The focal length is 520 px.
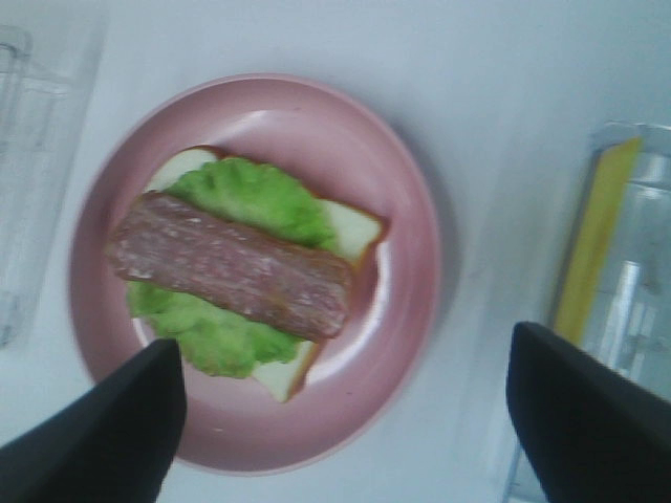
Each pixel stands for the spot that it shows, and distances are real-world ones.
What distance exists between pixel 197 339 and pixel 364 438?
10.7cm

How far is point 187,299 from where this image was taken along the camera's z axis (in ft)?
0.931

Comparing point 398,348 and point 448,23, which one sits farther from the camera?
point 448,23

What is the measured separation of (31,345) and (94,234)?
3.61 inches

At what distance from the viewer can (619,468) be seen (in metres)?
0.078

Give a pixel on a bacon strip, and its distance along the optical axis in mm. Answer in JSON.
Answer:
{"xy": [225, 262], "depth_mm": 278}

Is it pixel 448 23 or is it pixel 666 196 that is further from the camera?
pixel 448 23

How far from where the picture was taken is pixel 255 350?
10.89 inches

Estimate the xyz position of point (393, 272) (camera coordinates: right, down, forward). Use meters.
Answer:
(0.031, 0.022, 0.283)

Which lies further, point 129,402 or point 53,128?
point 53,128

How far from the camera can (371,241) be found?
27.2cm

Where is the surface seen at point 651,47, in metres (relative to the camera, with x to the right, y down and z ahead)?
(0.164, -0.096, 0.274)

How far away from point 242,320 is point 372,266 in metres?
0.076

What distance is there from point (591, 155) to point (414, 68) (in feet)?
0.346

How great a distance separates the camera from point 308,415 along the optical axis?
0.288 m

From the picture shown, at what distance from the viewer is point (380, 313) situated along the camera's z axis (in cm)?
28.5

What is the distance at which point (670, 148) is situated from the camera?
271 mm

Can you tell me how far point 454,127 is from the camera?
0.290 metres
